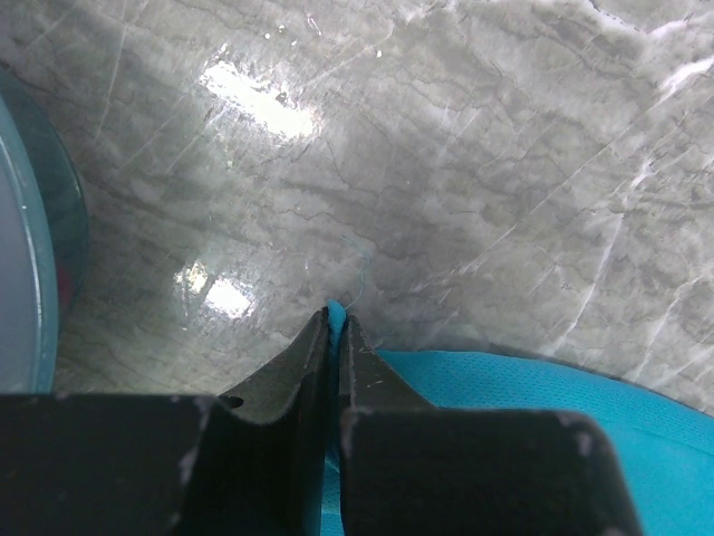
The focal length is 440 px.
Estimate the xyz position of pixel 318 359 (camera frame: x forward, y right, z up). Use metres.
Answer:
(0.102, -0.009, -0.021)

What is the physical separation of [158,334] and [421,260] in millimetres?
94

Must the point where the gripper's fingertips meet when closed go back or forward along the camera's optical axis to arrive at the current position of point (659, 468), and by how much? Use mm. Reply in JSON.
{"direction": "forward", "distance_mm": 21}

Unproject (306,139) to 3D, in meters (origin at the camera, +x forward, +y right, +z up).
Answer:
(0.139, -0.016, 0.042)

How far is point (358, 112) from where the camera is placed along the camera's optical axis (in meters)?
0.14

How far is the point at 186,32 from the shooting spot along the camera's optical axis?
0.425 feet

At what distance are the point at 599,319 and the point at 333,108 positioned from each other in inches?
4.76

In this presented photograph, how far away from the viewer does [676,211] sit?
0.15 meters

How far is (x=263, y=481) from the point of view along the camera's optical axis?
0.05m

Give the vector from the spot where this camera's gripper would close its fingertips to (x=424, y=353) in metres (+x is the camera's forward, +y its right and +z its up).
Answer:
(0.007, 0.031, -0.012)

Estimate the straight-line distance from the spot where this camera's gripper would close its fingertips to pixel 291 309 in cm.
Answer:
1.7

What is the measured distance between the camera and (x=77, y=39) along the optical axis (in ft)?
0.42

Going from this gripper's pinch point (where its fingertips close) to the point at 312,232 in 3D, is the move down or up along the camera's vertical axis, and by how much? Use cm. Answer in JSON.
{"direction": "up", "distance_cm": 3.0}

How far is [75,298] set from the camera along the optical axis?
14.1cm

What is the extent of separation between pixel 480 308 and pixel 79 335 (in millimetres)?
140

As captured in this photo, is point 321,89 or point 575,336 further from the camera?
point 575,336

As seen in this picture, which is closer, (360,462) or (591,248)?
(360,462)

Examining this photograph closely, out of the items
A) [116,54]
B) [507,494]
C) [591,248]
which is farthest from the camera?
[591,248]

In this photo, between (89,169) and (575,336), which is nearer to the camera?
(89,169)

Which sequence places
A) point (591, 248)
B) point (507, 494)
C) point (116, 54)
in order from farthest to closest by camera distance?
point (591, 248), point (116, 54), point (507, 494)

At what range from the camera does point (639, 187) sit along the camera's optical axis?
5.84 inches

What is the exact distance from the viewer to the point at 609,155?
145 millimetres

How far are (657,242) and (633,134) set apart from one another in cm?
4.0

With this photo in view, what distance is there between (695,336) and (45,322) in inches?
7.97

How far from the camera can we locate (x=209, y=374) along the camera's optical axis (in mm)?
155

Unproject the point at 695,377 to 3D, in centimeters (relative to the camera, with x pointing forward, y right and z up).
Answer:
(16.7, 13.2, -4.1)
